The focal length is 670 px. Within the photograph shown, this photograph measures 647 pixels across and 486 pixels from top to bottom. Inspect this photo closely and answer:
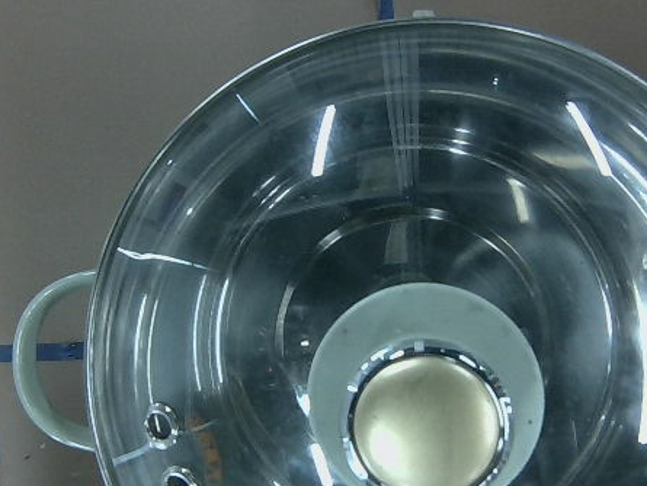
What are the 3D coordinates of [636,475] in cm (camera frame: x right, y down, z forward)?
(11.5, 8.6, 24.1)

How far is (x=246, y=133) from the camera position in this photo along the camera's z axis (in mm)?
246

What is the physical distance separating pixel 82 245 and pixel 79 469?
0.422 feet

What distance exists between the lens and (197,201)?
0.250 m

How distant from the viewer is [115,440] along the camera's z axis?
242mm

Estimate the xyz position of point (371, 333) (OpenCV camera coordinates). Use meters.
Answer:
(0.013, 0.025, 0.182)

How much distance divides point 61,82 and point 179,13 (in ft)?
0.253

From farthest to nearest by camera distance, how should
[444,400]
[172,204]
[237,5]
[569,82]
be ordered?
[237,5] > [172,204] > [569,82] > [444,400]

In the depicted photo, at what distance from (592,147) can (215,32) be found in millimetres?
225

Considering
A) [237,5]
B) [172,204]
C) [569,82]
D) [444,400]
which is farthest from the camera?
[237,5]

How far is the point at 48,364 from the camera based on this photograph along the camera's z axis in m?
0.387

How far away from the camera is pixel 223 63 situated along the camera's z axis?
37.6 centimetres

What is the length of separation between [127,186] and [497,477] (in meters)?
0.278

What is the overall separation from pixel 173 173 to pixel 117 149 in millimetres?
155

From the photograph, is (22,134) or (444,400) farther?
(22,134)

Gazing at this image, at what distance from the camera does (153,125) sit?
380 millimetres

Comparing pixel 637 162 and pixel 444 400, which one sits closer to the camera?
pixel 444 400

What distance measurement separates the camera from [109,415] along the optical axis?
24.3 centimetres

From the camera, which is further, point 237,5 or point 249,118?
point 237,5

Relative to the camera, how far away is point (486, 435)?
16.4cm

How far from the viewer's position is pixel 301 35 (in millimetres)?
371

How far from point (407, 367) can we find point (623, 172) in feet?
0.386

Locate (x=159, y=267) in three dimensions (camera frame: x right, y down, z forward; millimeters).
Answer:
(-60, 9, 250)
